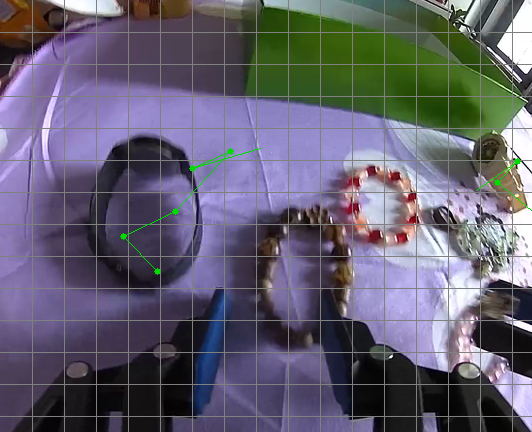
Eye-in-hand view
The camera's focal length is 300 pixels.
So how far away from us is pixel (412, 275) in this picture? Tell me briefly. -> About 15.3 cm.
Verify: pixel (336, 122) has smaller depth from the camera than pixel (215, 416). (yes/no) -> no
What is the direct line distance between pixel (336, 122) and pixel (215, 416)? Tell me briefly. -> About 20.2 cm apart.
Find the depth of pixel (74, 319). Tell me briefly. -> About 10.8 cm.
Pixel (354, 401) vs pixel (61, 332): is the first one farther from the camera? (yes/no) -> no
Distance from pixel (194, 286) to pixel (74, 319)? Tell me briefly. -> I get 6.0 cm.
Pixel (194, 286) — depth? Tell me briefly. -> I'd estimate 12.9 cm.
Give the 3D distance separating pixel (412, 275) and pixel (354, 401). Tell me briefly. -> Somewhere around 11.0 cm.
